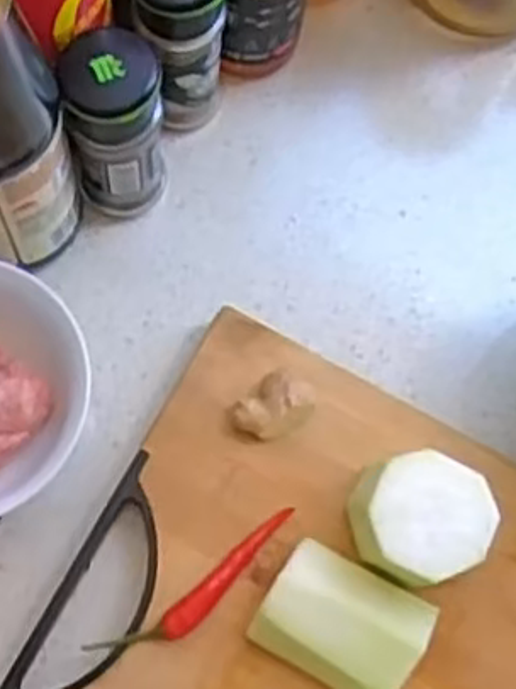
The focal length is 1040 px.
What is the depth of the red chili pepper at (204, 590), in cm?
42.0
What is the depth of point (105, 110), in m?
0.434
